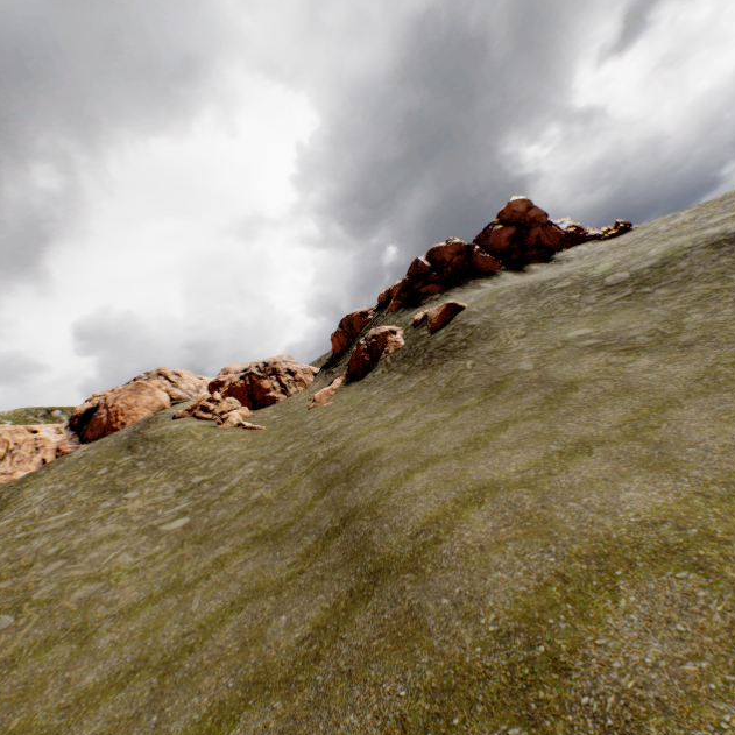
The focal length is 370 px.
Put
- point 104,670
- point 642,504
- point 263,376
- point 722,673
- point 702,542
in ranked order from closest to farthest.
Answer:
point 722,673 → point 702,542 → point 642,504 → point 104,670 → point 263,376

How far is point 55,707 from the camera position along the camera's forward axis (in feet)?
29.7

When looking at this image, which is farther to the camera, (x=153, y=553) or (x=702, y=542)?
(x=153, y=553)

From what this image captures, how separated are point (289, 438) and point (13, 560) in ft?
45.7

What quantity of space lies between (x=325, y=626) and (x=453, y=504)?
11.9 ft

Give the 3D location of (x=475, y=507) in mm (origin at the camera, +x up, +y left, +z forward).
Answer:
(-3051, -2364, 8116)

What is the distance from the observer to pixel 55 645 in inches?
444

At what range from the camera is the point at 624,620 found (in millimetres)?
4780

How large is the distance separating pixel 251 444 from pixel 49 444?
1113 inches

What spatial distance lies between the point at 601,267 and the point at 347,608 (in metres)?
24.0

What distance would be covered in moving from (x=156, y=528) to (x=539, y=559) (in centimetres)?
1770

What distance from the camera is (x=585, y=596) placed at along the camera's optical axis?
5254mm

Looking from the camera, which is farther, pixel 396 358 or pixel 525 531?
pixel 396 358

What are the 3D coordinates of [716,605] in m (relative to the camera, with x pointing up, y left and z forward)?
(-2.90, -4.27, 4.53)

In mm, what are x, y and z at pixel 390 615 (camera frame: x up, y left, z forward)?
(-4442, -419, 6671)

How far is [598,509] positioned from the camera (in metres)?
6.68

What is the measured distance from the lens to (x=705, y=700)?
3.77m

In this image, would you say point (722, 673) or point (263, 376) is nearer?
point (722, 673)

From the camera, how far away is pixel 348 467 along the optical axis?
14242mm

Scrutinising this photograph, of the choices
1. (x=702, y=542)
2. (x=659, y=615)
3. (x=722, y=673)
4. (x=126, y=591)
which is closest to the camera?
(x=722, y=673)

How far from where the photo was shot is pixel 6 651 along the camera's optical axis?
38.3 feet

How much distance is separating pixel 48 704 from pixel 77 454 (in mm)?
32036

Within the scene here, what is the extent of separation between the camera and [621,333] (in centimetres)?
1530
